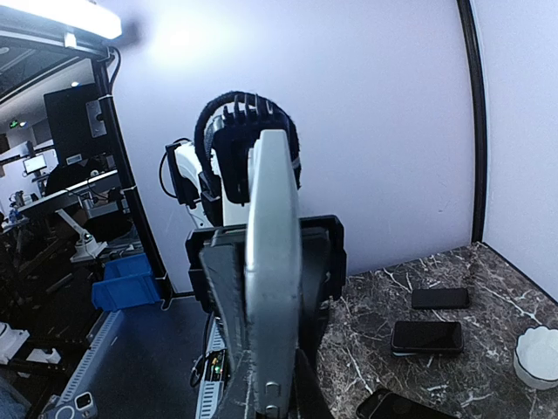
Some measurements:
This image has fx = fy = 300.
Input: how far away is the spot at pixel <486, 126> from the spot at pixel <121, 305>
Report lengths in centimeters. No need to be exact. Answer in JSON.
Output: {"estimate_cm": 124}
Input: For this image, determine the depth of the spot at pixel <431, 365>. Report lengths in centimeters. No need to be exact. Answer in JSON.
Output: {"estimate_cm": 46}
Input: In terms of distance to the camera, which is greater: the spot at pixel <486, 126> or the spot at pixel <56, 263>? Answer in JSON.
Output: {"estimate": "spot at pixel <56, 263>"}
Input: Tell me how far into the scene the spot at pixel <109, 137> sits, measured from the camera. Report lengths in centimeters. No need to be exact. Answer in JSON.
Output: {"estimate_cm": 69}
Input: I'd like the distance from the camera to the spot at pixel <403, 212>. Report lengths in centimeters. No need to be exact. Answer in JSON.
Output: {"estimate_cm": 81}
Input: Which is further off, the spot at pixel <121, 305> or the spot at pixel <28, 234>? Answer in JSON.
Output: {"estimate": "spot at pixel <28, 234>"}
